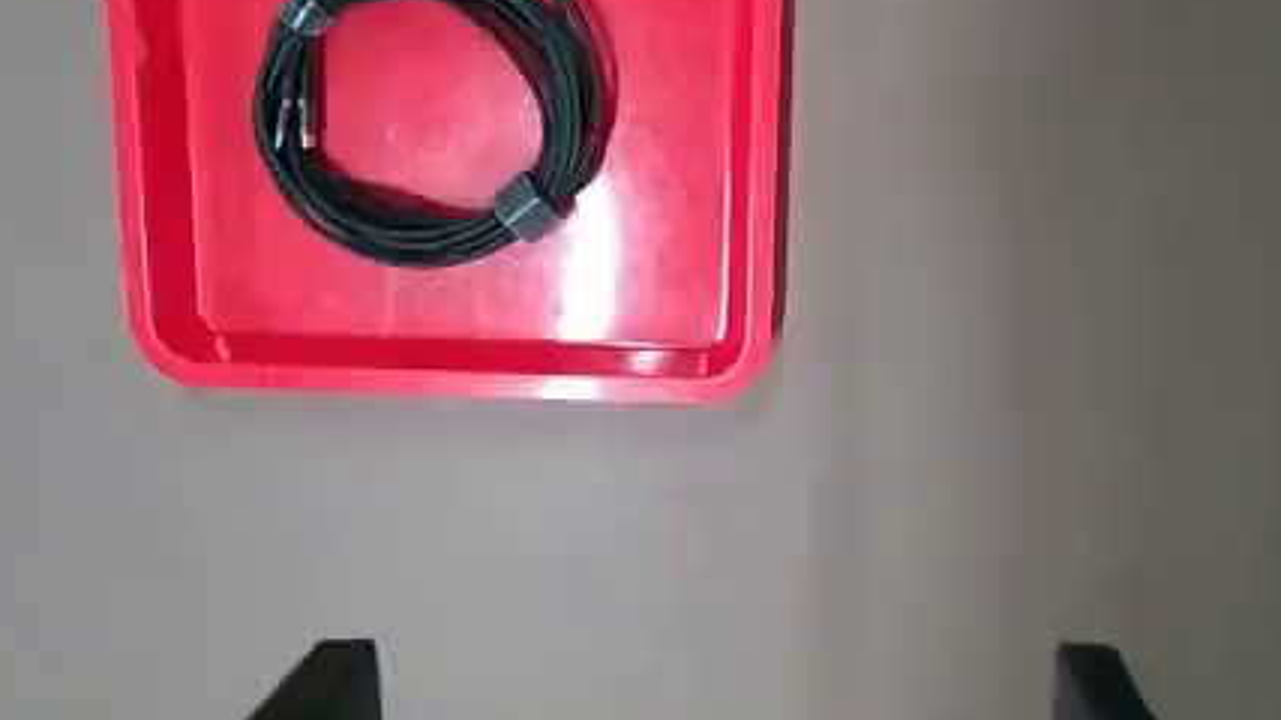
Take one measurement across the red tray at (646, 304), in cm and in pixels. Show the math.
Real size ≈ 33.2 cm
Edges: (116, 122), (782, 137)
Size in the image = √((782 - 116)² + (137 - 122)²) = 666 px
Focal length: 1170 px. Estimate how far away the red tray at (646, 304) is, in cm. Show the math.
Depth = focal length × real size / size in the image = 1170 × 33.2 / 666 = 58.3 cm
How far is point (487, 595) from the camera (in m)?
0.65
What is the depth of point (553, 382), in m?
0.61
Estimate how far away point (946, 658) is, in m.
0.65
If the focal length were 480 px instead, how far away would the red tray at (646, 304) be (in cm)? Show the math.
Depth = focal length × real size / size in the image = 480 × 33.2 / 666 = 23.9 cm
